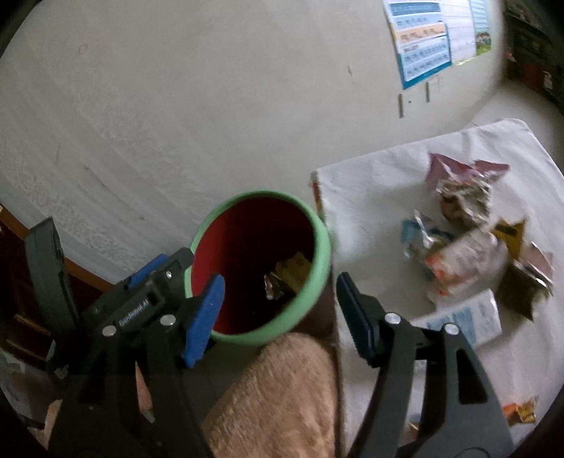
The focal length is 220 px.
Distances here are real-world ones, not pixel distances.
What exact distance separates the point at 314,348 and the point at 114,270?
1.815 ft

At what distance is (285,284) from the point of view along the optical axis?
1.343ft

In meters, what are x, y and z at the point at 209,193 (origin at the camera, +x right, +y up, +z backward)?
(-0.158, 0.062, -0.462)

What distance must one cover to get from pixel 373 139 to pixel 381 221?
414 millimetres

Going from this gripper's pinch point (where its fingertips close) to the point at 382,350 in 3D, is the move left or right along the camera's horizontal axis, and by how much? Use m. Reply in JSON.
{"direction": "right", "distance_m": 0.036}

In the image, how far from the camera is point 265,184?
51.4 cm

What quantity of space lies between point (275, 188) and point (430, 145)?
36.8 cm

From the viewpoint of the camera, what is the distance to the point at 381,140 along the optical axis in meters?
0.59

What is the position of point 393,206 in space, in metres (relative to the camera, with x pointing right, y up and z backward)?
(0.158, 0.020, -0.274)

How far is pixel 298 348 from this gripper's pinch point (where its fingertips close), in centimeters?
13.9

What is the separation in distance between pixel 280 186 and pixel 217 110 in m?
0.25

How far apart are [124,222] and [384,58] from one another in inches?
30.02

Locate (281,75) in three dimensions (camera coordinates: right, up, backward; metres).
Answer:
(0.001, 0.286, -0.357)

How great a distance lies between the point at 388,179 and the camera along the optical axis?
298mm

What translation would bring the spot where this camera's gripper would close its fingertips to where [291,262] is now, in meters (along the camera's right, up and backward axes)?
(0.020, -0.041, -0.278)

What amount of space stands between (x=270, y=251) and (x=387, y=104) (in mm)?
525

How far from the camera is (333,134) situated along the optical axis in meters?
0.50

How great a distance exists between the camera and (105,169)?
311mm

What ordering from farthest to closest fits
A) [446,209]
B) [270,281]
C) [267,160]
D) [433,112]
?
[433,112]
[267,160]
[270,281]
[446,209]

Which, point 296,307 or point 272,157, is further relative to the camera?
point 272,157

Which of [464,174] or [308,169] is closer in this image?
[464,174]

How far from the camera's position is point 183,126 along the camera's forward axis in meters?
0.34

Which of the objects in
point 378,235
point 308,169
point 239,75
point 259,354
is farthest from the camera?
point 308,169

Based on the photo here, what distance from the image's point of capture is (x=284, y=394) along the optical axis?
165 mm

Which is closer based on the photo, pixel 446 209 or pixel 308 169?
pixel 446 209

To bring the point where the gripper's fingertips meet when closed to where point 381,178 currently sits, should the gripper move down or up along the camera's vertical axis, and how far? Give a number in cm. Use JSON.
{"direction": "up", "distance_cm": 10.3}

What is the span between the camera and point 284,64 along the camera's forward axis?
34.3 centimetres
